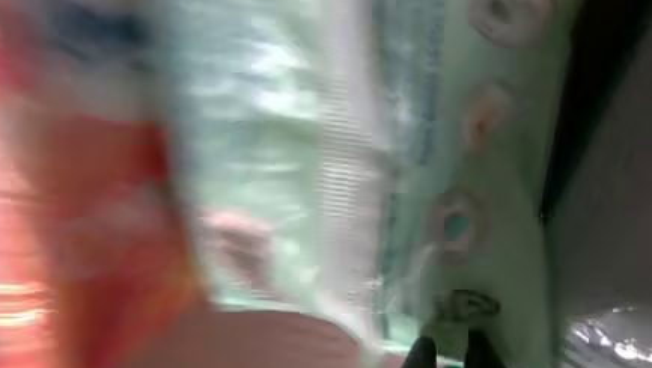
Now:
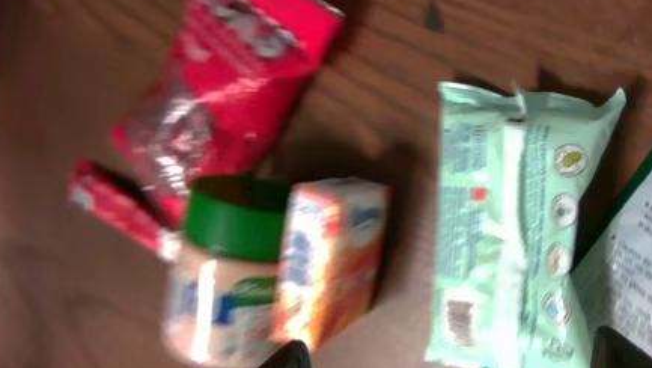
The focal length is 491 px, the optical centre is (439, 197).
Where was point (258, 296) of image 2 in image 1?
out of view
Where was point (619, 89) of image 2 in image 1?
out of view
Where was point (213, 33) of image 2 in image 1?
out of view
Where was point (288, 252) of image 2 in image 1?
out of view
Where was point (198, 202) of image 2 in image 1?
out of view
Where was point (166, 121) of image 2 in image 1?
out of view
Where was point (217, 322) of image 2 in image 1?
out of view
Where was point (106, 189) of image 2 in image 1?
out of view
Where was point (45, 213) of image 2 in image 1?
out of view
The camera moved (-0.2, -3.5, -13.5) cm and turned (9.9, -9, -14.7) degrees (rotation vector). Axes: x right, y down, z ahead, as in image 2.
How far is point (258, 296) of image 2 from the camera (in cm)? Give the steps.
Match in image 1: out of view, so can't triangulate
Depth by eye ≈ 22.8 cm
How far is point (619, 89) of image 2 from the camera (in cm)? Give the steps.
Match in image 1: out of view, so can't triangulate
Depth by eye ≈ 19.9 cm
